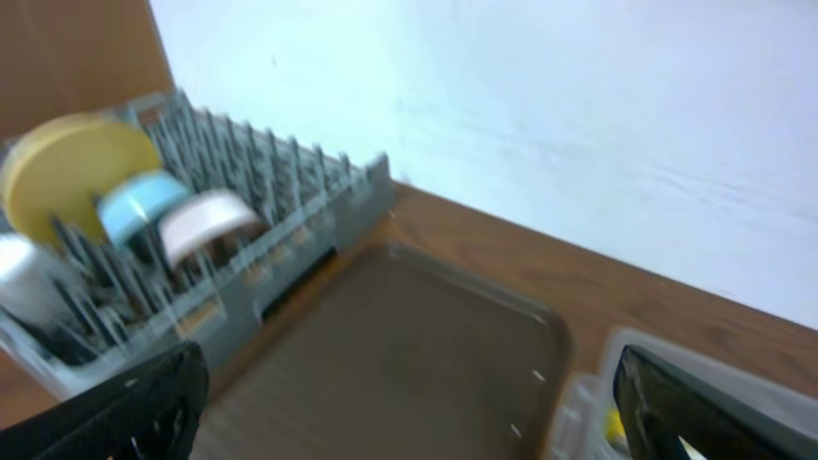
Question for the scene: gripper goes 42 cm ahead in its facing direction — is the brown tray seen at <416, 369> still beyond it?

no

How far must the end effector move forward until its tips are level with the small white bowl seen at <214, 215>? Use a full sentence.

The remaining forward travel before the fingers are even with the small white bowl seen at <214, 215> is 36 cm.

Determine the left-right offset of the brown tray from the fingertips. Use a full sentence.

The side-to-side move that centers the gripper on the brown tray is 1 cm to the right.

